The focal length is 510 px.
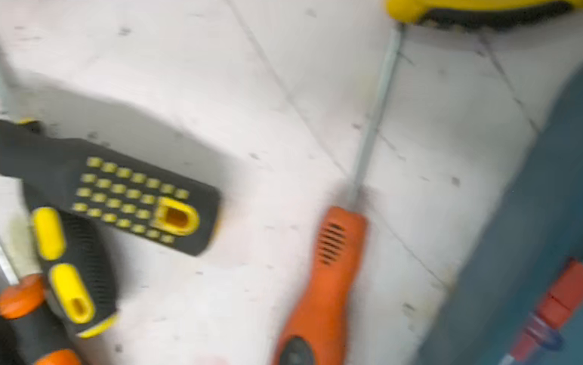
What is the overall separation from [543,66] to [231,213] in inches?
4.98

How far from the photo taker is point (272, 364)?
0.206 m

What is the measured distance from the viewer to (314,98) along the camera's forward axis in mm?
202

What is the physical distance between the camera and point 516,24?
0.626ft

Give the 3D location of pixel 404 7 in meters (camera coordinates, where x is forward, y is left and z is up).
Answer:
(0.186, -0.038, 0.058)

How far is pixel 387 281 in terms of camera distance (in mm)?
213

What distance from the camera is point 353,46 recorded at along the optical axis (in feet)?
0.656

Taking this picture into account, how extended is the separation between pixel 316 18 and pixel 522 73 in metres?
0.078

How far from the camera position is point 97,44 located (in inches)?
7.70

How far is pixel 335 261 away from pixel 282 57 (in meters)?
0.075

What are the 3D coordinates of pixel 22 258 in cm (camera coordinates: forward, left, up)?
(20.9, 11.9, -3.1)

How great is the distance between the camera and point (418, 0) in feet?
0.607

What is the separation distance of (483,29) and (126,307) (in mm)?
175

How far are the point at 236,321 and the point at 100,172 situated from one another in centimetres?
8.2

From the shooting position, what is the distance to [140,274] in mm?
211

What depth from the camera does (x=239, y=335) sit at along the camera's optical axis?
215 mm

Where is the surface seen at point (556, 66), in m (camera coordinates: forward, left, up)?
(0.203, -0.093, 0.041)

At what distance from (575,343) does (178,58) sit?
0.180 meters
